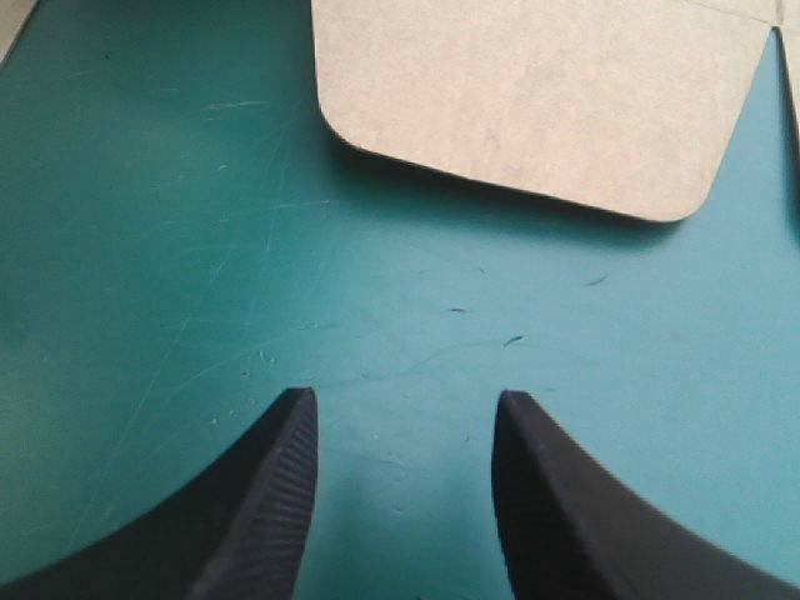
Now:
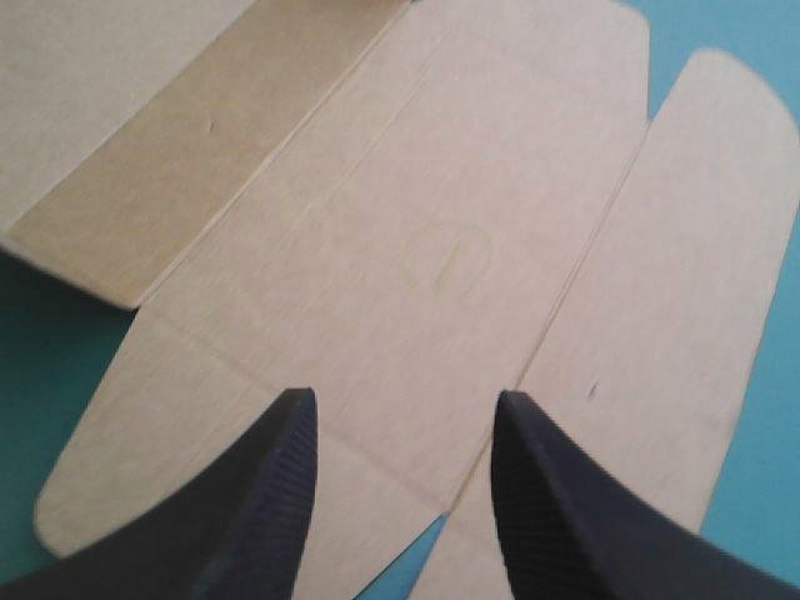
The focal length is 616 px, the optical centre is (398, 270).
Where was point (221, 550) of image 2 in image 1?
on the gripper
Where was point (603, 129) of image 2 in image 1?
out of view
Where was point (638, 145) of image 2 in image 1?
out of view
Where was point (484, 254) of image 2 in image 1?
out of view
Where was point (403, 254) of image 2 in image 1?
out of view
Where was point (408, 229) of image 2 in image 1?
out of view
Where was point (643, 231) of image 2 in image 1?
out of view
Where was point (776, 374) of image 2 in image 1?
out of view
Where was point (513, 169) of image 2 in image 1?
out of view
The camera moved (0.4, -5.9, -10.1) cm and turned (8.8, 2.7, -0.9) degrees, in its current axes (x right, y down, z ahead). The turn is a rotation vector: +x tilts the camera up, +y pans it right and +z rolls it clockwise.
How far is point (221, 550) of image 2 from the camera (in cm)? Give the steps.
Same point in image 1: it moves with the camera, so can't triangulate
Depth by eye ≈ 6.8 cm
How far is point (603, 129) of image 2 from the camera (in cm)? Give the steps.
Same point in image 1: out of view, so can't triangulate
Depth by eye ≈ 35.6 cm
